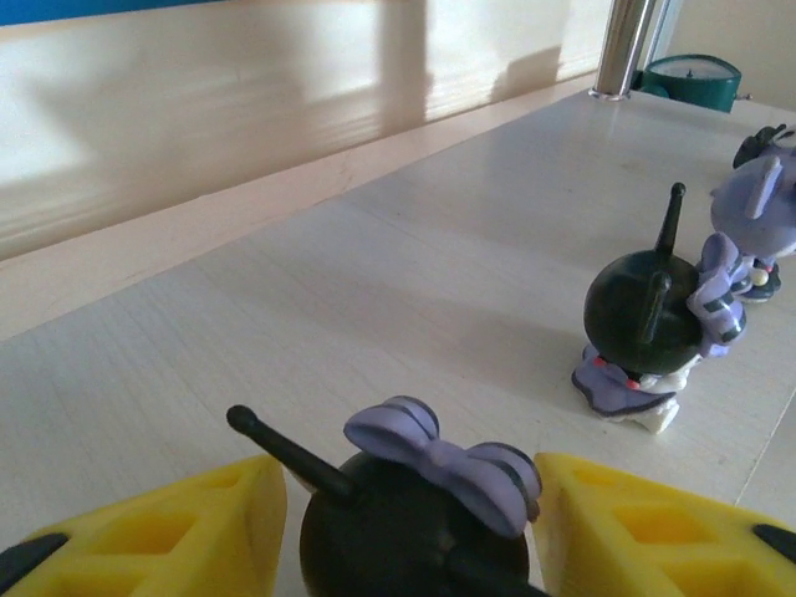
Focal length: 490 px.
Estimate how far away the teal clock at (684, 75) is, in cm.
43.3
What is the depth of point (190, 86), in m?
0.346
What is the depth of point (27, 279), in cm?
29.9
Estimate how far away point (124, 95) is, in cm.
32.2
